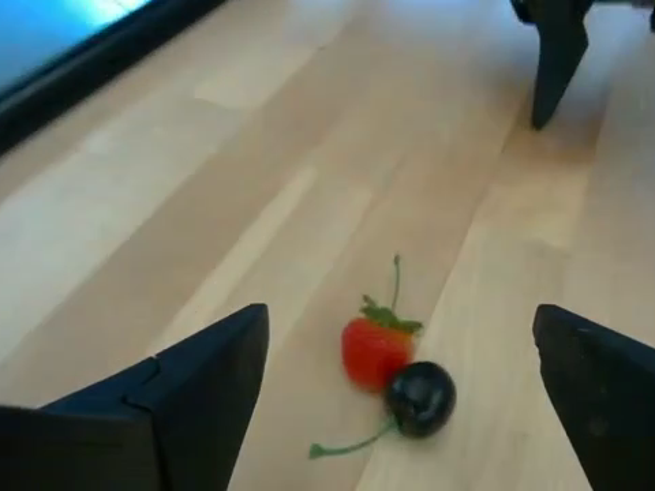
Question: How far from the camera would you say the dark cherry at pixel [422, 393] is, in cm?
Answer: 14.6cm

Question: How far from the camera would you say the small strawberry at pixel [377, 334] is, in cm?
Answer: 16.5cm

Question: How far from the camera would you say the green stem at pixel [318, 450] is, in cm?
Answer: 15.2cm

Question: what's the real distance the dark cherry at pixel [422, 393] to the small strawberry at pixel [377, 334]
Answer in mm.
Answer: 28mm

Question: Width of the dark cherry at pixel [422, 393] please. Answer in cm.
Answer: 2.3cm

